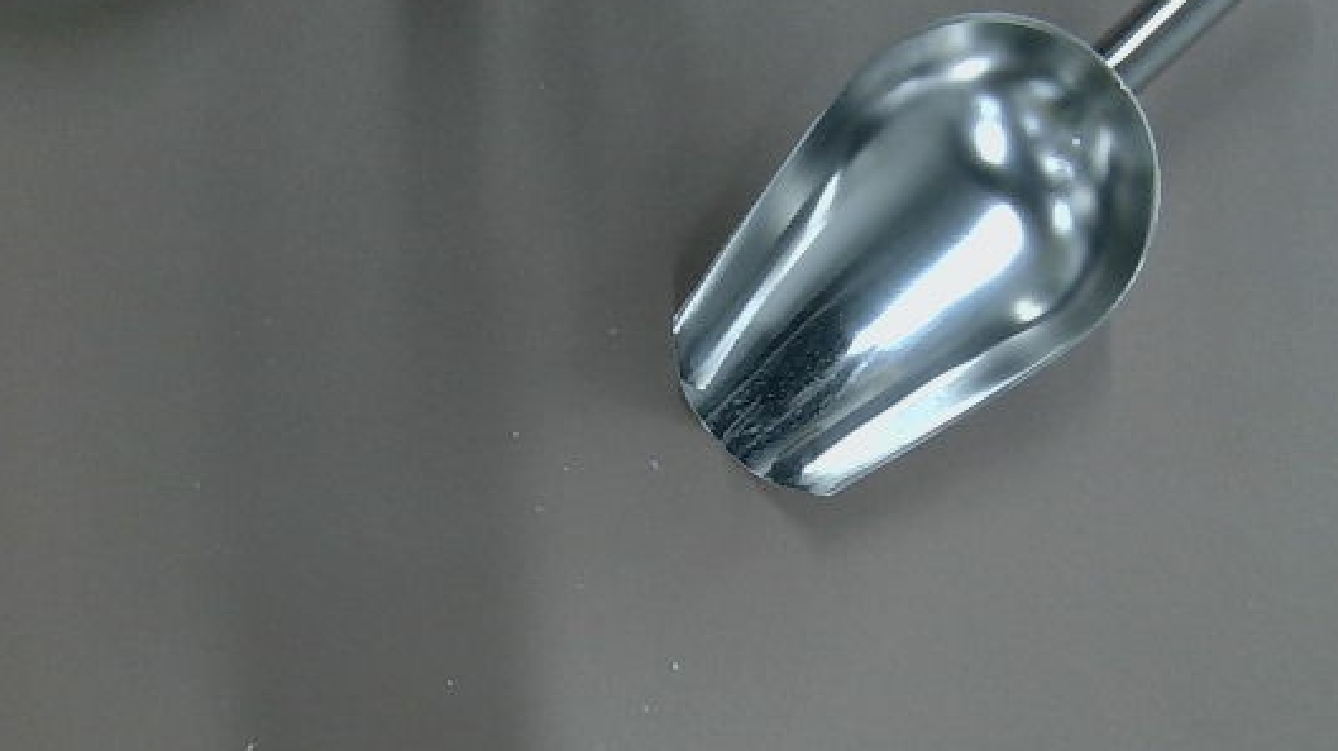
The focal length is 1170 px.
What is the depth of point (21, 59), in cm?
35.5
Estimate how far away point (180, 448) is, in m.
0.36
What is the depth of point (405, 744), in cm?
36.4
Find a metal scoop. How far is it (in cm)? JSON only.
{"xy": [959, 218], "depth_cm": 33.9}
